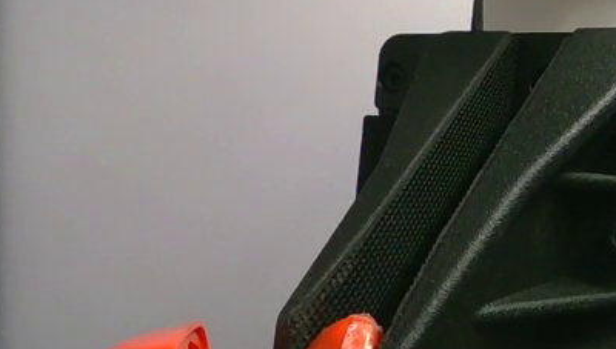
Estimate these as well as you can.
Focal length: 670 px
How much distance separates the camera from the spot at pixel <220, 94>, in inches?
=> 32
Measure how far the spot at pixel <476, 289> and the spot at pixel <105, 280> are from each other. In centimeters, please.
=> 82
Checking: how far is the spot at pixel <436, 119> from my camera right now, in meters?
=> 0.13
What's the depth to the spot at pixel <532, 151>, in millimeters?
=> 111
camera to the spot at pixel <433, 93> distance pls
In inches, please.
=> 5
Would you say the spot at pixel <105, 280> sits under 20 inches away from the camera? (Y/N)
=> N
